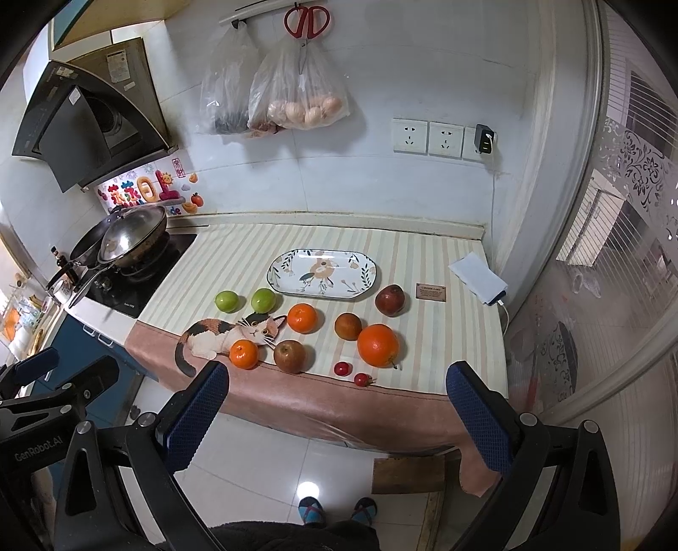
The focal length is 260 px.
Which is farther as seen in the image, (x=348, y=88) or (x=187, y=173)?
(x=187, y=173)

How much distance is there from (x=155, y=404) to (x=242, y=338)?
1.262m

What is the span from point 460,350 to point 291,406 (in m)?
0.363

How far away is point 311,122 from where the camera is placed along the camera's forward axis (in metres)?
0.507

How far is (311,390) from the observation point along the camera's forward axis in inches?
18.77

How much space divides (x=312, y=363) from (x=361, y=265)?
28.9 cm

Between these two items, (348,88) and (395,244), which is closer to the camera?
(348,88)

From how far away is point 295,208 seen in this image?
821 mm

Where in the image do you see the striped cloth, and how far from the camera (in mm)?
[237, 259], 767 mm

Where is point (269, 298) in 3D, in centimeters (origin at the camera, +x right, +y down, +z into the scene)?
(-15.7, 2.5, 59.8)

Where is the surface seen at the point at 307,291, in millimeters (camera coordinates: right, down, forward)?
(-72, 9, 641)

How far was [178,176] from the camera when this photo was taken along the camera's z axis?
0.787m

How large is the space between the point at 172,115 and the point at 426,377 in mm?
1031

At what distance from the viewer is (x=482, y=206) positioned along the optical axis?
648 millimetres

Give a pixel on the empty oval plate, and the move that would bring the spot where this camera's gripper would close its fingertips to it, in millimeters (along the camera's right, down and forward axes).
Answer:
(323, 274), offset (-36, -72, 548)

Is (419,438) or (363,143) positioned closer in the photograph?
(419,438)

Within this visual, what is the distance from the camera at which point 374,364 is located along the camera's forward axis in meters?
0.480

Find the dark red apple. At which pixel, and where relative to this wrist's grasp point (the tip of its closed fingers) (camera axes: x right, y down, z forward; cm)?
(390, 300), offset (11.0, -1.0, 41.0)

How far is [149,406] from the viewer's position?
1.204 m

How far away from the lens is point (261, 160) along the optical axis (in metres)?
0.700
